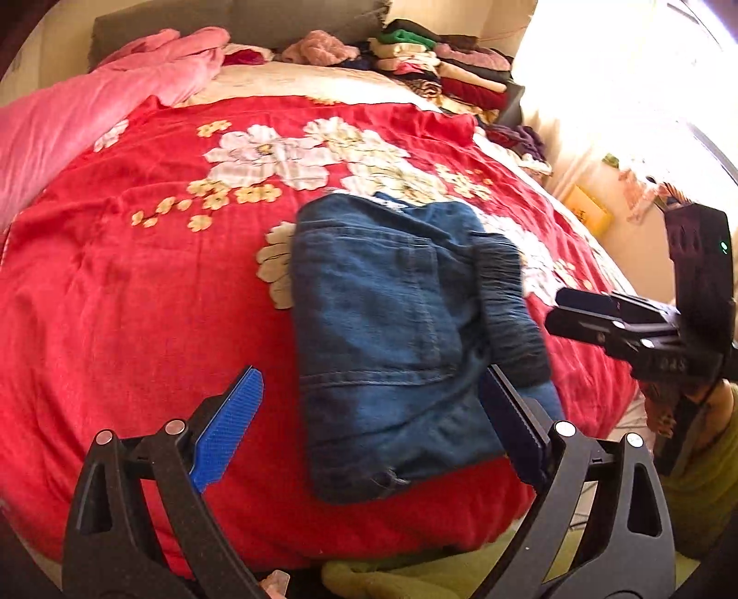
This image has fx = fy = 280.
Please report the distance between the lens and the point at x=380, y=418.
Roughly 111 mm.

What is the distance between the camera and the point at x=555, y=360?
Roughly 206 mm.

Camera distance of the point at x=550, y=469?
Roughly 53 mm.

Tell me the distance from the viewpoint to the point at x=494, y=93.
Roughly 1377 mm.

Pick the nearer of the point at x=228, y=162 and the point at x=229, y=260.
The point at x=229, y=260.

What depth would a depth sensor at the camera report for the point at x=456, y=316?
Roughly 152 mm.

